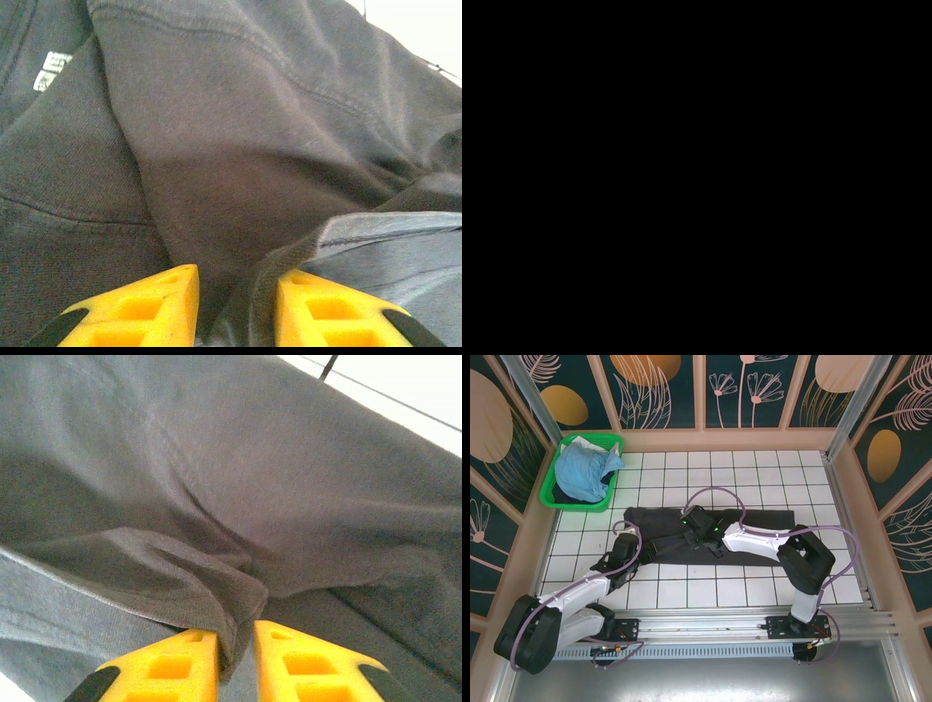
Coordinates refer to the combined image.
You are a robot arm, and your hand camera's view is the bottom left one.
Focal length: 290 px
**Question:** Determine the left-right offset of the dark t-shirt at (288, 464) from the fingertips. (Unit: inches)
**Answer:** 1.1 in right.

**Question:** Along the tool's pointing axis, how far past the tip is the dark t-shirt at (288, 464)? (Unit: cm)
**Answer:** 8.2 cm.

